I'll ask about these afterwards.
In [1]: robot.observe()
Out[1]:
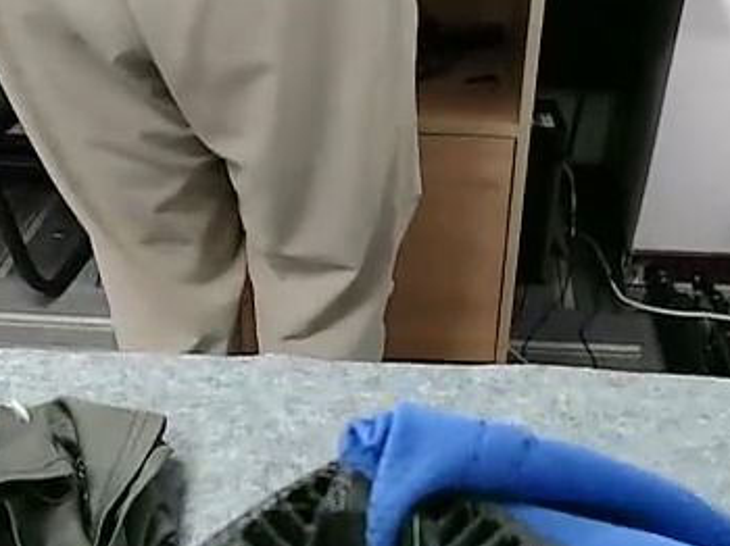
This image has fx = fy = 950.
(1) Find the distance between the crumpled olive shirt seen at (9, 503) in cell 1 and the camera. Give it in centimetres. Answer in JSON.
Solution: {"result_cm": 49.2}
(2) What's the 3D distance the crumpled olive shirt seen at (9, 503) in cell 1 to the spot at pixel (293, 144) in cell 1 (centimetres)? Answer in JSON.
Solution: {"result_cm": 44.5}
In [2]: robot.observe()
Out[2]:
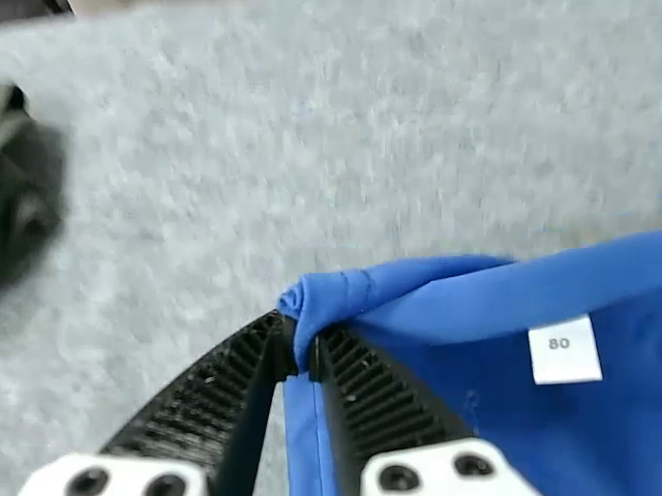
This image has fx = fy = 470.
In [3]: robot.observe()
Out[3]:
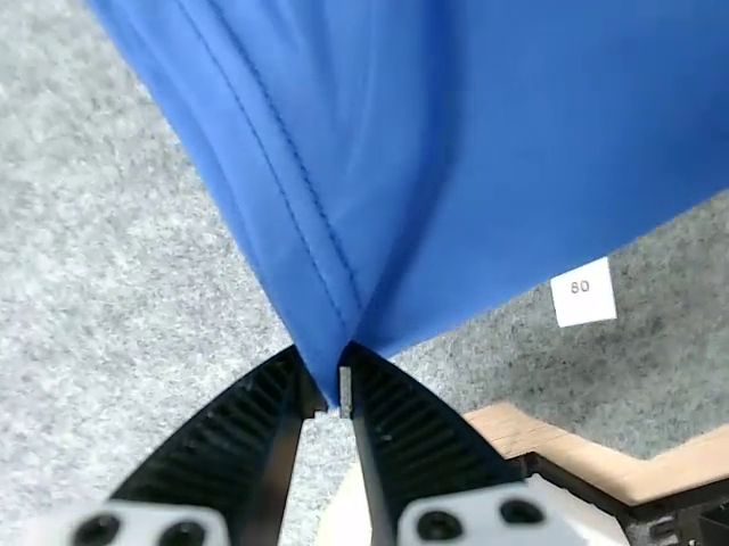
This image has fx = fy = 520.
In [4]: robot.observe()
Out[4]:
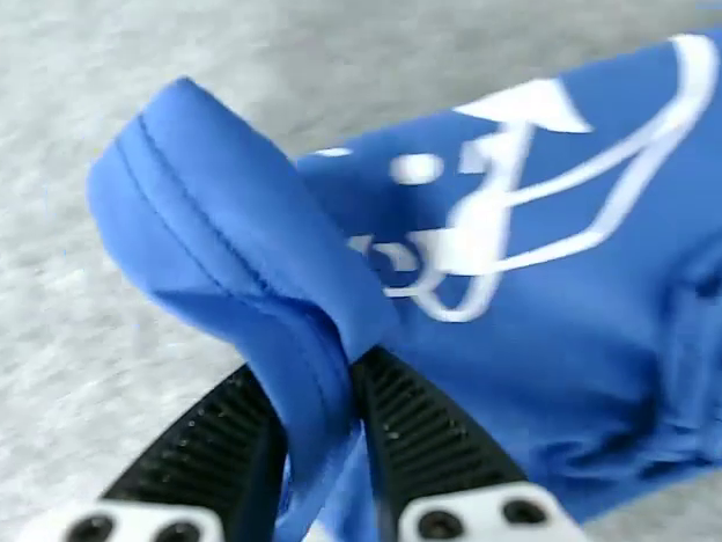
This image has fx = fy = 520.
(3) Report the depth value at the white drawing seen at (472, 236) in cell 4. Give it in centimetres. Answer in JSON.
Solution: {"result_cm": 14.3}
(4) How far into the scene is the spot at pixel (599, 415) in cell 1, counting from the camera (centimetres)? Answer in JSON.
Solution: {"result_cm": 59.6}
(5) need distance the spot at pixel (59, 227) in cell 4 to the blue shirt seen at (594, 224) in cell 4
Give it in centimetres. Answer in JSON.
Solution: {"result_cm": 16.6}
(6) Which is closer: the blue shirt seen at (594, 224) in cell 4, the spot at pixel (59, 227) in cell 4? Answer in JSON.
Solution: {"result": "blue shirt seen at (594, 224) in cell 4"}
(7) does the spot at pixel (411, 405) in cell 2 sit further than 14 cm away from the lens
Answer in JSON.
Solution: {"result": false}
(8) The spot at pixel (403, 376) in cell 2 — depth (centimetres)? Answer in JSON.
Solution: {"result_cm": 10.2}
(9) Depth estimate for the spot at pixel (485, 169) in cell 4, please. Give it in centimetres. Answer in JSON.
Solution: {"result_cm": 14.0}
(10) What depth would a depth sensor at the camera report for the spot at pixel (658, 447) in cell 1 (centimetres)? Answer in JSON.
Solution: {"result_cm": 56.9}
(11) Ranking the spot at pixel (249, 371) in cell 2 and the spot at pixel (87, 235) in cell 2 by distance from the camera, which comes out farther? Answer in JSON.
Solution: {"result": "spot at pixel (87, 235) in cell 2"}
